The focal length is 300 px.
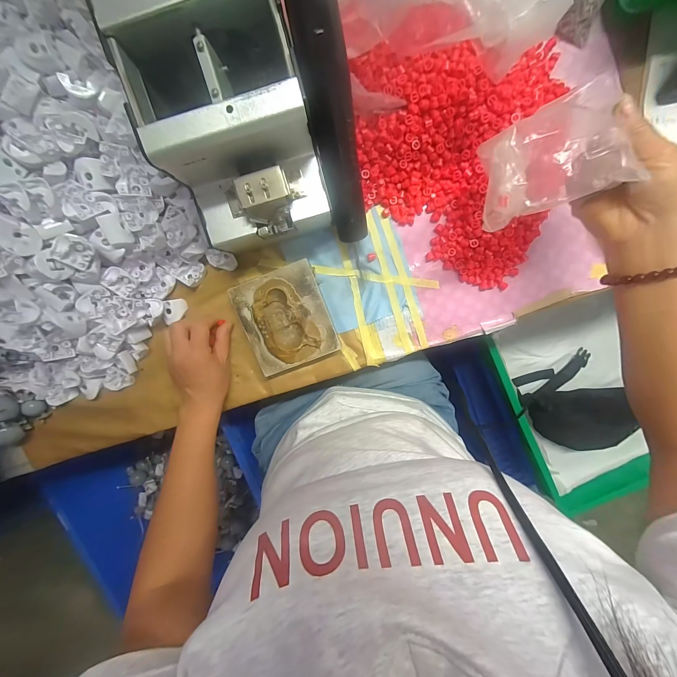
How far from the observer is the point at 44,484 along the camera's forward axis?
1.988 feet

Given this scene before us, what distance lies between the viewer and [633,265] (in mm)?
247

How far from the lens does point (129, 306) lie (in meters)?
0.346

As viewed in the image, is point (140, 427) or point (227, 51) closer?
point (227, 51)

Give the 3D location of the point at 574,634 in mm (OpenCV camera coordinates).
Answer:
(110, 138, 138)

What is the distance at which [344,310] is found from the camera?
37.5 centimetres

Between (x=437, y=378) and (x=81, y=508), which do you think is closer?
(x=437, y=378)

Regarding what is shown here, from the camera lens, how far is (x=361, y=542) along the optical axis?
0.179 m

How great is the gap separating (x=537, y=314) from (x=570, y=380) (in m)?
0.169

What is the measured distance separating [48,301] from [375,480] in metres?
0.399

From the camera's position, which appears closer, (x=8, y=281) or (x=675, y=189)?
(x=675, y=189)

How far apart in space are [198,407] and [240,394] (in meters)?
0.056

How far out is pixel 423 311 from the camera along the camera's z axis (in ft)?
1.218

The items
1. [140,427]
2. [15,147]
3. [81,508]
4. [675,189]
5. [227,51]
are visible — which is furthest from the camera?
[81,508]

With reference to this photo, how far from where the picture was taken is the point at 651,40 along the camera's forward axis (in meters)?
0.330

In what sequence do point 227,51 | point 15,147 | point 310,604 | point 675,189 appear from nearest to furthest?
1. point 310,604
2. point 675,189
3. point 227,51
4. point 15,147

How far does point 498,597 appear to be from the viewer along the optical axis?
0.494ft

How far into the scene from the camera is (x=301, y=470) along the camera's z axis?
0.301 m

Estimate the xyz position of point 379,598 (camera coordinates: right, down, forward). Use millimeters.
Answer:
(20, 127, 144)

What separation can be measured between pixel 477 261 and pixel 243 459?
53.0cm

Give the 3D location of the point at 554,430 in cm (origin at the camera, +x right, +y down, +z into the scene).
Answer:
(48.5, 20.6, 66.2)

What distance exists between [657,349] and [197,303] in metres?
0.468

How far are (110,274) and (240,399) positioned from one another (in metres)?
0.211
